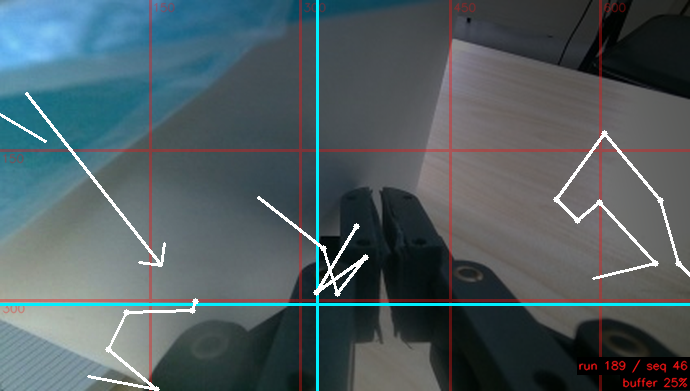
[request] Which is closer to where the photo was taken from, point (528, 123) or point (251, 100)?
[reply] point (251, 100)
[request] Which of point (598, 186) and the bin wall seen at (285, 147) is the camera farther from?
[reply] point (598, 186)
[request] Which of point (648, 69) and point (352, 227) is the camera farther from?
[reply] point (648, 69)
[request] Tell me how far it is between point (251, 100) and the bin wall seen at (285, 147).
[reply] 15 millimetres
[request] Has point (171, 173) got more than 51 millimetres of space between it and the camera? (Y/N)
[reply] Y
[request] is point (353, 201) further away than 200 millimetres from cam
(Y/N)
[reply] N
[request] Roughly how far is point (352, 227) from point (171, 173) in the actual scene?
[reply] 45 millimetres
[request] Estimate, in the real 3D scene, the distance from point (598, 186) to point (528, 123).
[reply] 72 millimetres
